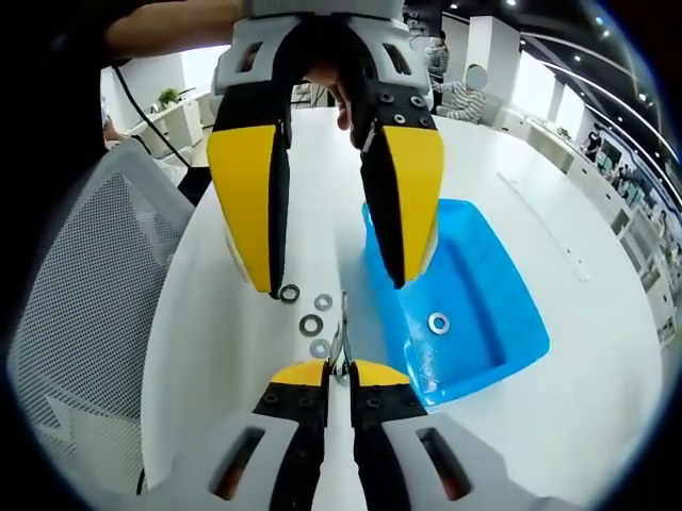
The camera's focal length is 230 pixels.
1. I want to know how far point (394, 73) is from the camera. I need it in metres.
0.061m
2. I want to know how far the loose washers at pixel (312, 326) is from the camera. I need it in metres.
0.176m
3. I want to know how far point (295, 308) is from the camera. I need it in metres.
0.186m
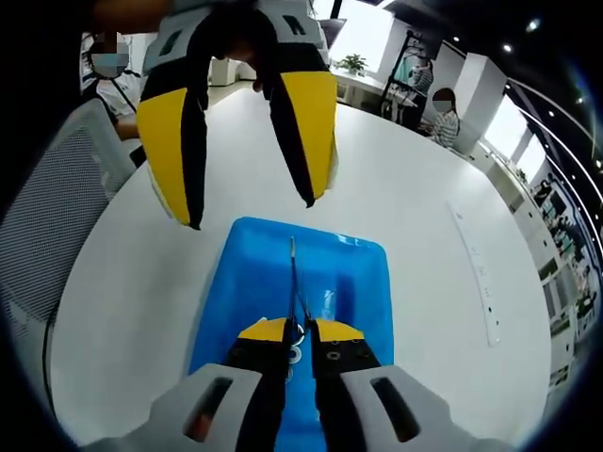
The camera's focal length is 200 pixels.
4. I want to know how far point (354, 223) is from the camera. I need it in metres.
0.242m
5. I want to know how far point (255, 252) is from the camera. I need it in metres.
0.170m
6. I want to know how far the blue container at pixel (353, 273) is from the camera. I need it in metres.
0.177m
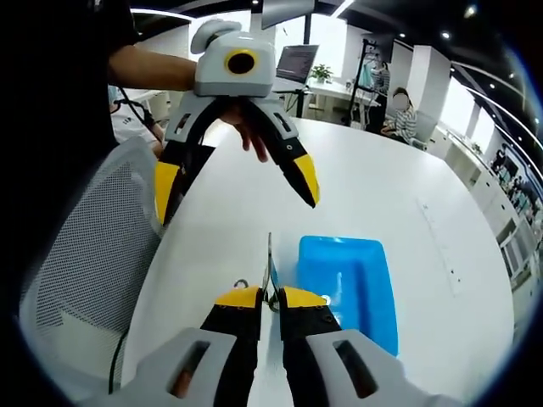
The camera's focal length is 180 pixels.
7. I want to know how far point (383, 131) is from the camera. I need it in metres.
1.841m
8. I want to know how far point (215, 180) is from the camera. I need it in metres.
0.375m
9. I want to know how far point (176, 278) is from the camera. I need it in metres.
0.219m
